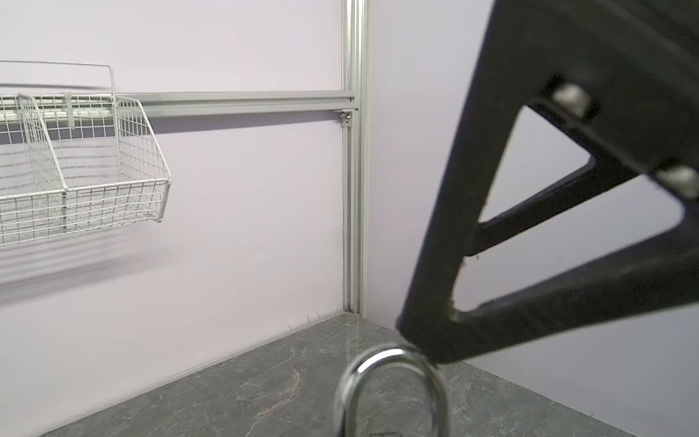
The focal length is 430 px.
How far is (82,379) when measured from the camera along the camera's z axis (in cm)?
55.7

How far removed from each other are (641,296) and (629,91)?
0.036m

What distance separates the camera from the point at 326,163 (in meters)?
0.857

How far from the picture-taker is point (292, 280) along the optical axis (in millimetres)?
829

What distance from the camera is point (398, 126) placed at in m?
0.815

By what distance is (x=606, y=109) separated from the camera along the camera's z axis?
8.0 centimetres

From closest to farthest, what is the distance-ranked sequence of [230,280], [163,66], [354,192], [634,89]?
[634,89] < [163,66] < [230,280] < [354,192]

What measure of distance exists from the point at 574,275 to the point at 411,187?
71.5cm

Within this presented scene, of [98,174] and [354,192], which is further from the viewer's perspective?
[354,192]

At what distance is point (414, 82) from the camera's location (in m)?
0.785

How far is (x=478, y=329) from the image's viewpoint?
4.19 inches

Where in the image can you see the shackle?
(341, 420)

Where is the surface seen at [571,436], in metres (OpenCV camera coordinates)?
(0.263, 0.249, 0.548)

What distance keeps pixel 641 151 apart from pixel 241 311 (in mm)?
729

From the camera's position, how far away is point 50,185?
49.8 centimetres

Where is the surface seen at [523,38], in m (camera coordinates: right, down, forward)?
(0.028, -0.027, 0.080)

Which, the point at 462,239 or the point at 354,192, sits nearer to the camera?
the point at 462,239

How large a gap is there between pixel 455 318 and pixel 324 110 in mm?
720
